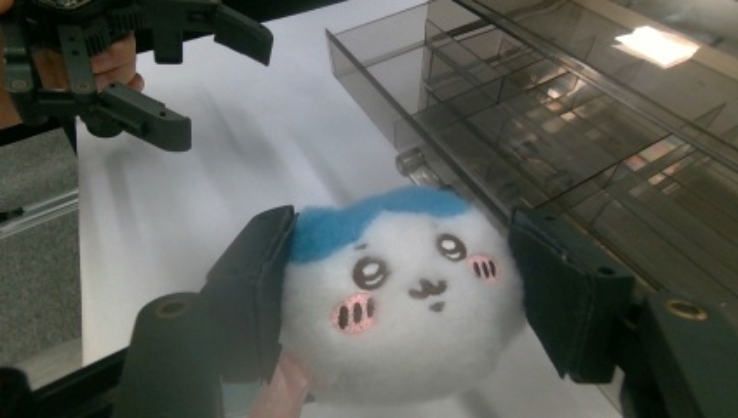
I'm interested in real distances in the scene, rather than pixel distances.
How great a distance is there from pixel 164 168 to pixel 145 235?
0.062 metres

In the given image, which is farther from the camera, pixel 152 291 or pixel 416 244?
pixel 152 291

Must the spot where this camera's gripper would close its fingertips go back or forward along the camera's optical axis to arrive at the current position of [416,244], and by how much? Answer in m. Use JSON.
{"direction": "back", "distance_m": 0.038}

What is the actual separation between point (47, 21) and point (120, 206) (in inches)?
4.72

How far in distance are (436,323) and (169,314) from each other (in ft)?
0.149

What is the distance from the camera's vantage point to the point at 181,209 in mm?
259

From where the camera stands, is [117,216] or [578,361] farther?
[117,216]

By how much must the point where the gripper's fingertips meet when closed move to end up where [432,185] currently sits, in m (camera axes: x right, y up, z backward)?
(0.017, 0.016, -0.042)

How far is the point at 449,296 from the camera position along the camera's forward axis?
7.0cm

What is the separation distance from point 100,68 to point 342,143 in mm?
157

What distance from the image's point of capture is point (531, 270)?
0.081 m

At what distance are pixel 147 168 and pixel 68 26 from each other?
116 mm

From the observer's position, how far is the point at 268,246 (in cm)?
7.3

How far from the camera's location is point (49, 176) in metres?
1.252

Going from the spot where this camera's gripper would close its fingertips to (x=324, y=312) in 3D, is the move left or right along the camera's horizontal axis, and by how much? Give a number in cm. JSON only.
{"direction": "left", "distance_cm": 1.7}

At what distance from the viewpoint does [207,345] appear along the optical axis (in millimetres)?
56

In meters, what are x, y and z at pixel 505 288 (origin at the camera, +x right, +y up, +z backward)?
(0.028, -0.017, -0.078)

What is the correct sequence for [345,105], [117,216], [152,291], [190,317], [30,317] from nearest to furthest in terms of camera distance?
1. [190,317]
2. [152,291]
3. [117,216]
4. [345,105]
5. [30,317]

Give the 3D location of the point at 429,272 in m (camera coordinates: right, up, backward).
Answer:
(0.011, -0.012, -0.071)

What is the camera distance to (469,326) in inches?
2.73

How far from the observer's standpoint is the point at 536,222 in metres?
0.083

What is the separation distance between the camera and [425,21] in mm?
234

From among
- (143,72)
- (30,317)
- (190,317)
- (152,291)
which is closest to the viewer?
(190,317)

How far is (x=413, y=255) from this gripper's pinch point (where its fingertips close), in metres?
0.040

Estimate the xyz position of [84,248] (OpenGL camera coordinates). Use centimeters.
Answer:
(-18.4, -2.6, -24.3)

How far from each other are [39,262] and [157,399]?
134.5 cm

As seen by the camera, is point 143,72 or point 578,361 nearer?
point 578,361
